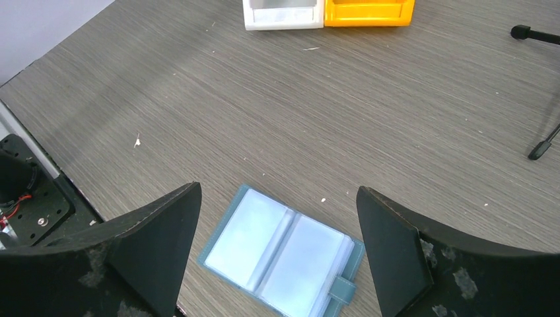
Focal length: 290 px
Is the gripper going to be short of the card holder at 280,255 even after moving 2.8 inches in the direction it points? Answer: No
